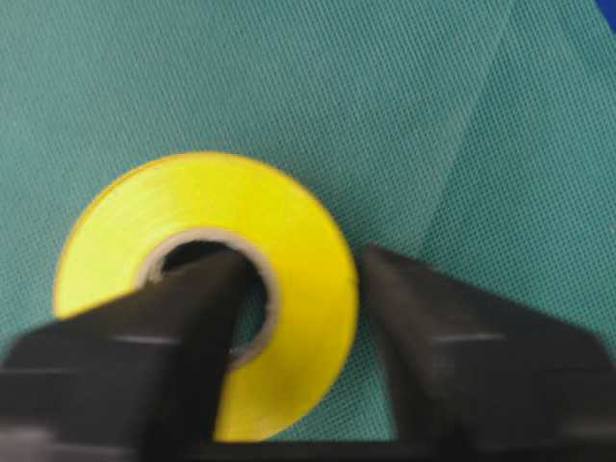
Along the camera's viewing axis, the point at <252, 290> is 16 cm out.
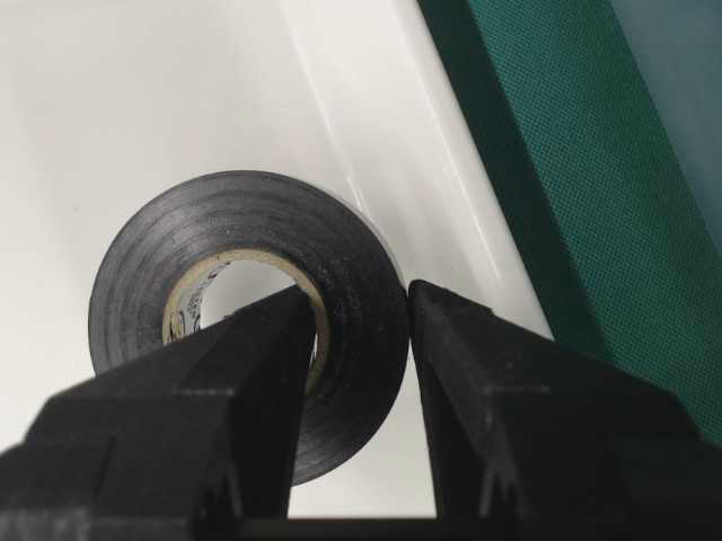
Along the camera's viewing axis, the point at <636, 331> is 23 cm out.
